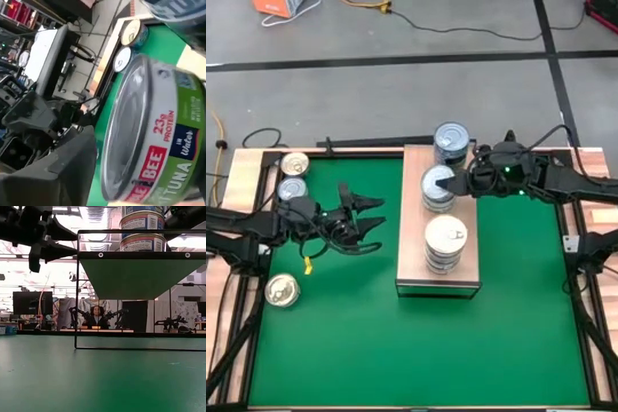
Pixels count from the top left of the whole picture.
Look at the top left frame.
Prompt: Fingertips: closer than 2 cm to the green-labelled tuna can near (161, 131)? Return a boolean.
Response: False

